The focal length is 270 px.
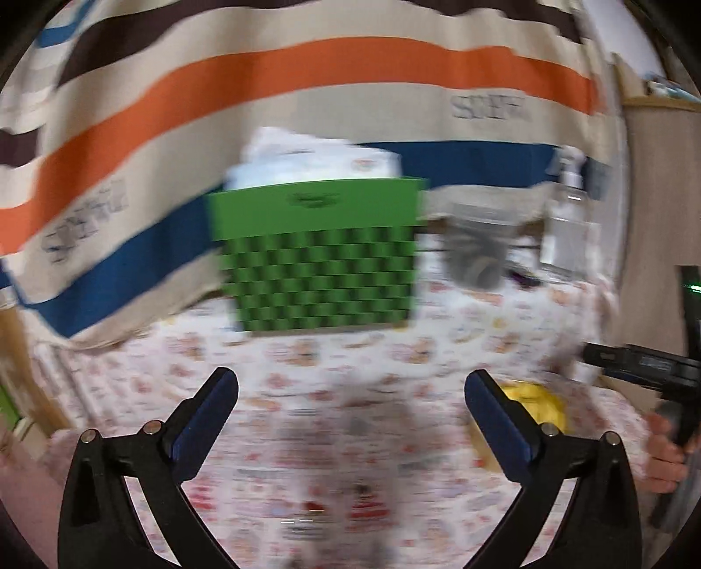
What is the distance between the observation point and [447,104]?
0.28 meters

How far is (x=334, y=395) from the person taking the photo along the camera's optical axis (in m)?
0.32

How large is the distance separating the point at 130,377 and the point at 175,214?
24.8 centimetres

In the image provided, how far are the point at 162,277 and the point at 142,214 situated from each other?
74 millimetres

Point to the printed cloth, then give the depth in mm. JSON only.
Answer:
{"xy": [307, 372], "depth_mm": 294}

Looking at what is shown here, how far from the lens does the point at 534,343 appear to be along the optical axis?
1.035ft

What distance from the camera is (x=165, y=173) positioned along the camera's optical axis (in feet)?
0.64

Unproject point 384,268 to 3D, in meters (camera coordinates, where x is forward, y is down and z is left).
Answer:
(0.229, -0.021, -0.030)

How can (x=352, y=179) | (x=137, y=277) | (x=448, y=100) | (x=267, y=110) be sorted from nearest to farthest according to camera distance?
(x=352, y=179)
(x=137, y=277)
(x=267, y=110)
(x=448, y=100)

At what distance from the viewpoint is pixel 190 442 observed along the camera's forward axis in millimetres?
64

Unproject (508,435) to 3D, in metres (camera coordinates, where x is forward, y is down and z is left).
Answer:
(0.067, 0.046, -0.051)

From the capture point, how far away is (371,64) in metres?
0.23

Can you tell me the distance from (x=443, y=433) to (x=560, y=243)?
13.21 inches

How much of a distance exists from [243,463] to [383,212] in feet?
0.96

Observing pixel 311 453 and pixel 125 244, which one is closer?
pixel 125 244

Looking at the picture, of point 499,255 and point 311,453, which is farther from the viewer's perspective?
point 499,255

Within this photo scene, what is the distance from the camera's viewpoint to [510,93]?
0.23 m

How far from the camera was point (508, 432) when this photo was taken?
0.218 ft
